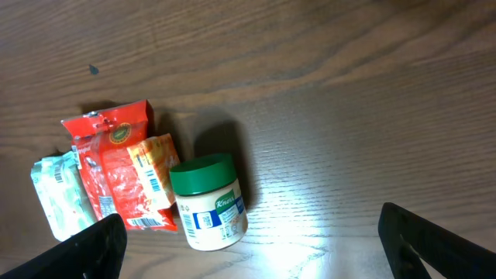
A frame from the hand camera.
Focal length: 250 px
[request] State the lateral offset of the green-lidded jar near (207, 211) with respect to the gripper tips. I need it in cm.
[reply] Left: 3.6 centimetres
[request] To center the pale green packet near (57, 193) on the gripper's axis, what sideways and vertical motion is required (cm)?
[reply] Left: 25.8 centimetres, then down: 13.8 centimetres
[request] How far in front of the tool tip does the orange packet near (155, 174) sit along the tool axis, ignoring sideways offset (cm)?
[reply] 14.5 centimetres
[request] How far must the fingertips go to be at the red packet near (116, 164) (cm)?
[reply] 23.9 centimetres
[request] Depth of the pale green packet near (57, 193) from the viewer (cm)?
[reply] 34.0 centimetres
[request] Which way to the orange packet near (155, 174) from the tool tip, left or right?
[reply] Left
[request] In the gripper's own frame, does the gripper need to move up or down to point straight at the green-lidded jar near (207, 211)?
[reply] Down
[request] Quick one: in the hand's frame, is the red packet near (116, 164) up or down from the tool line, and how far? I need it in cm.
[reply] Down: 7.4 centimetres
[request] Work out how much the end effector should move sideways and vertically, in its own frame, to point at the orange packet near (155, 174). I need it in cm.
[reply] Left: 9.3 centimetres, then down: 6.9 centimetres
